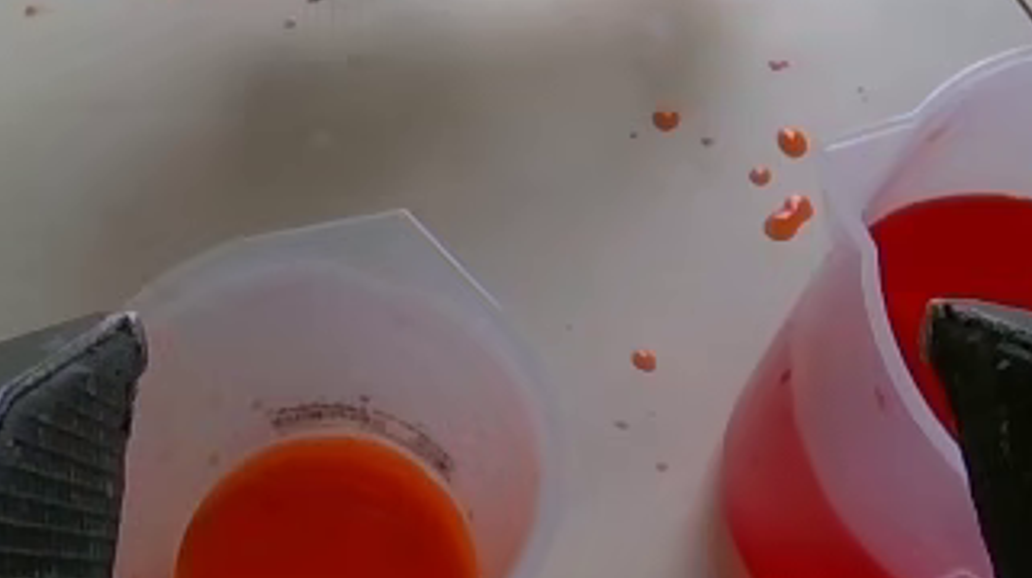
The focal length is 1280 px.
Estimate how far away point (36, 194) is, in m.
0.303
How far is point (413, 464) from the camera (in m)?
0.263
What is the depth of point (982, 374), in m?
0.094
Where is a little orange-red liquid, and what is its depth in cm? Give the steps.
Location: (323, 560)
Endpoints: (178, 565), (474, 565)
Size in pixels = 474 - 178 = 296 px
True size ~ 5.9 cm
Distance = focal length * true size / size in pixels = 1280 * 5.9 / 296 = 25.5 cm
